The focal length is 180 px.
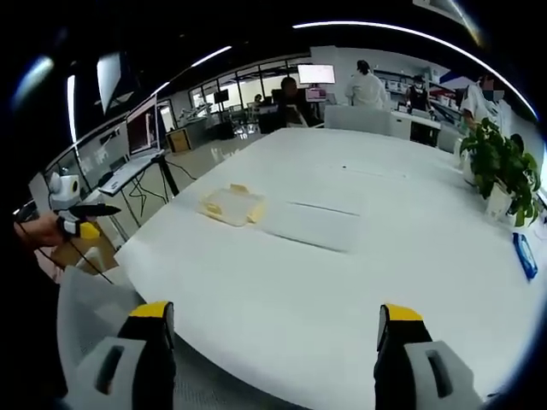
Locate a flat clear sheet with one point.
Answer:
[312, 224]

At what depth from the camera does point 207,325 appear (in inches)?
8.58

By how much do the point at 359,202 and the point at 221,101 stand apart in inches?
178.34

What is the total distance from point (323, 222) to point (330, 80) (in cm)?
291.0

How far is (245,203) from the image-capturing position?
1.417 feet

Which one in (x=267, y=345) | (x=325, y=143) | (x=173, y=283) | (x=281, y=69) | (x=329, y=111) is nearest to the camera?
(x=267, y=345)

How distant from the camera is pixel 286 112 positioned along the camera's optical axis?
1833mm

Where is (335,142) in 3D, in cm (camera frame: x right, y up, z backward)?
(28.8, 35.9, -76.3)

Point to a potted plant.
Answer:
(500, 166)

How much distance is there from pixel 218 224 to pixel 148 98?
24.26 inches

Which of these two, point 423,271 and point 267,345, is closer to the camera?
point 267,345

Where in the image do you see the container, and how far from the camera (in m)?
(231, 204), 0.437 m

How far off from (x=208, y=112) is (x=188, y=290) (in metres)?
5.443

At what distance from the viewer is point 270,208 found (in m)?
0.416

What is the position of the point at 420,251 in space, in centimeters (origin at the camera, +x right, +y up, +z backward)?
(27.2, -6.3, -25.1)

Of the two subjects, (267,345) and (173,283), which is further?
(173,283)

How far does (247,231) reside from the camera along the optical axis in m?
0.367

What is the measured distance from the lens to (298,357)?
17.1cm

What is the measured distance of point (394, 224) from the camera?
31.6 cm

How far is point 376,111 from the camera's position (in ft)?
2.680
